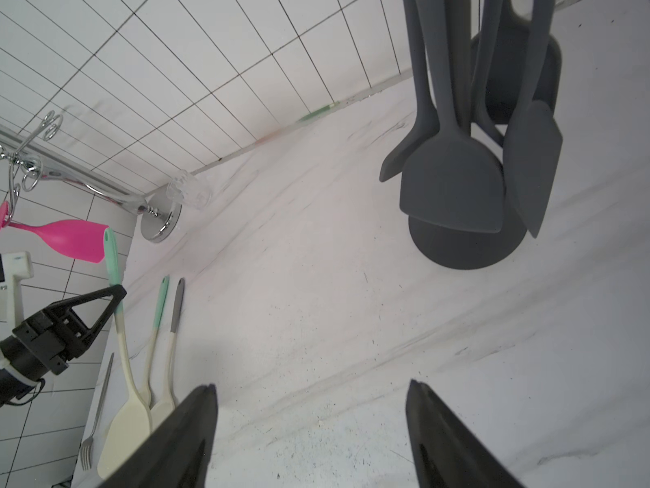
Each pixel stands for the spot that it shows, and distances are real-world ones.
(1) Say how far the spot at <150, 144> is from the spot at <205, 331>.
Solution: I'd say 0.474 m.
(2) depth from camera for the spot at <517, 397>
Solution: The depth is 0.299 m.
(3) the depth at the spot at <553, 257>?
Solution: Somewhere near 0.324 m.
